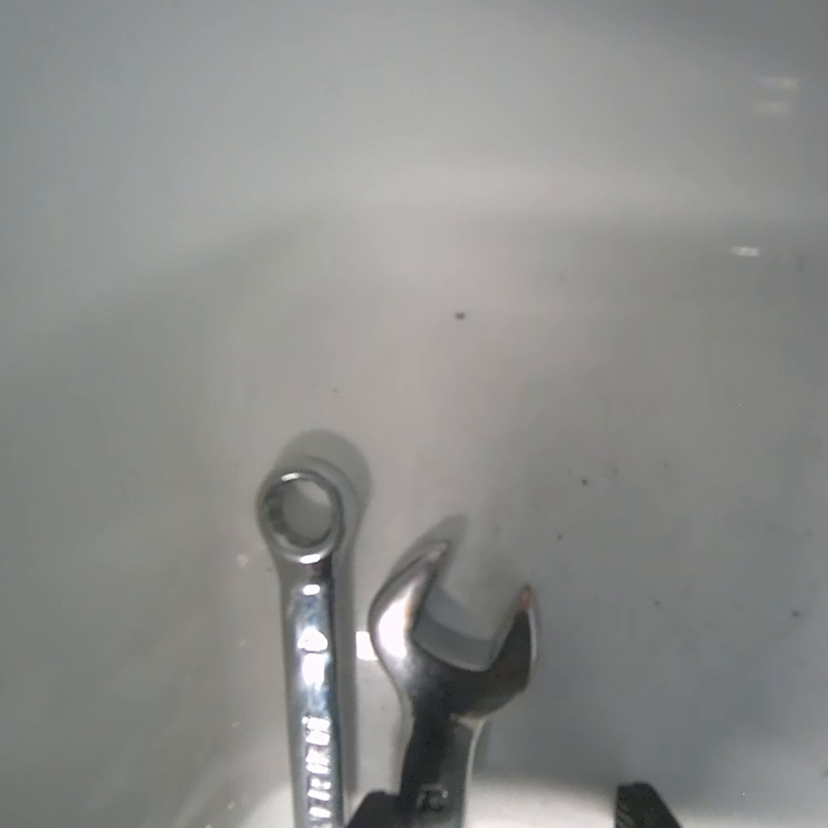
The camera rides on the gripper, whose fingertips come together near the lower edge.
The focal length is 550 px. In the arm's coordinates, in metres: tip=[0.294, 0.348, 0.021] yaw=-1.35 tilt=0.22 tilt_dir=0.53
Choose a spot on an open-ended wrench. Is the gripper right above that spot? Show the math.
Open-ended wrench: pixel (450, 693)
Going straight down, the gripper lands at: (499, 784)
Error right in the image ≈ -0.008 m
Error up in the image ≈ 0.020 m
Image right, in the arm's axes = (cos(yaw), sin(yaw)) = (cos(-1.35), sin(-1.35)) = (0.219, -0.976)
Image up, in the arm's axes = (-sin(yaw), cos(yaw)) = (0.976, 0.219)
Move = error right × image right + error up × image up = -0.008 × (0.219, -0.976) + 0.020 × (0.976, 0.219) = (0.018, 0.012) m
Target = tip + move = (0.294, 0.348) + (0.018, 0.012) = (0.312, 0.360) m
Distance to move = √(0.018² + 0.012²) = 0.022 m
Lined up (within 0.02 m)? 0.022 ≥ 0.02, so no
